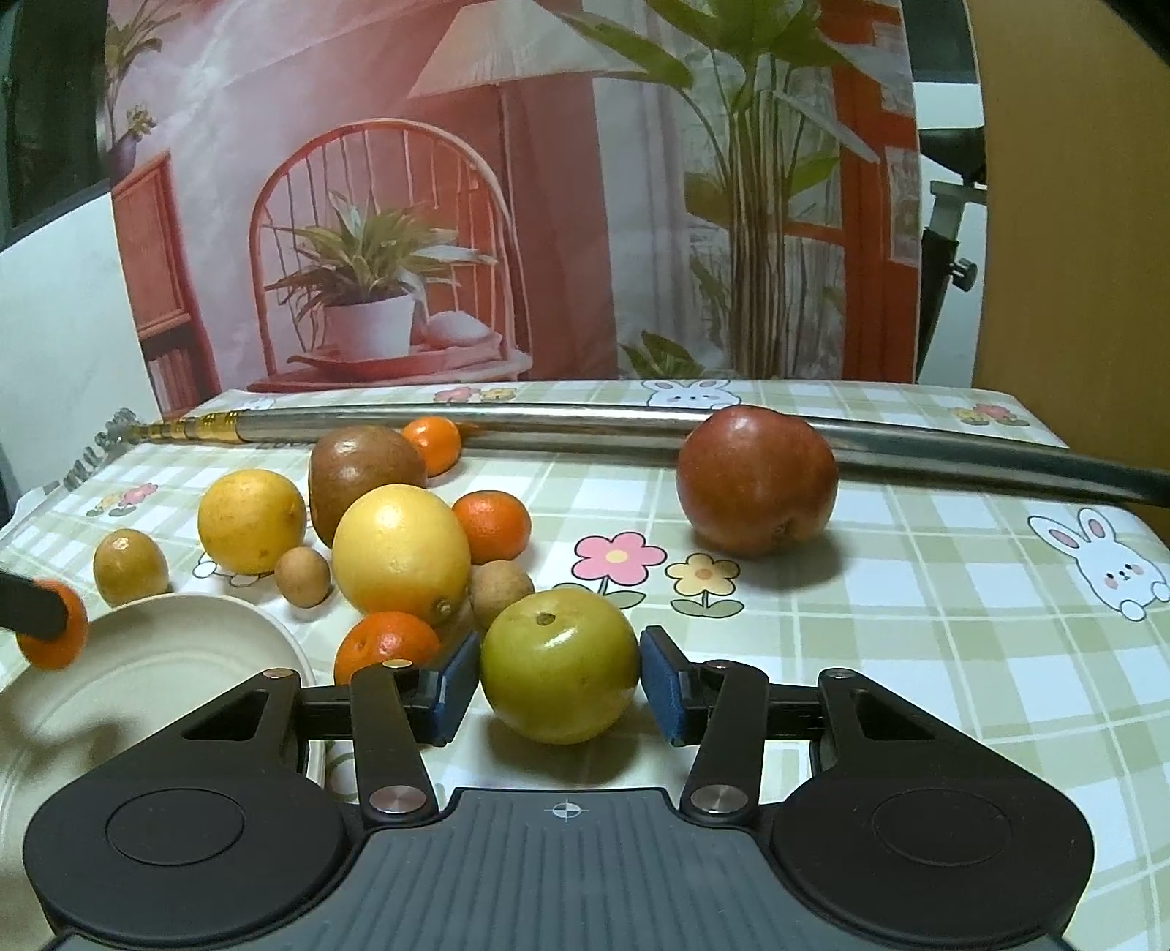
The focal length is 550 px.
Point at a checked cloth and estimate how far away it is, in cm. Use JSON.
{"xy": [915, 621], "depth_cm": 18.5}
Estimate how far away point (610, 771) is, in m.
0.15
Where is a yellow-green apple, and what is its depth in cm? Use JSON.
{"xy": [559, 663], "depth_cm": 13.1}
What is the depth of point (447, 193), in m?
0.58
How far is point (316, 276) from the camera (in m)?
0.66
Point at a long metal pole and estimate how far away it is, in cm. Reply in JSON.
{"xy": [585, 424], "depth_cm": 32.5}
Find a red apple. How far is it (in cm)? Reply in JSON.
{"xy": [757, 480], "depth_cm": 20.7}
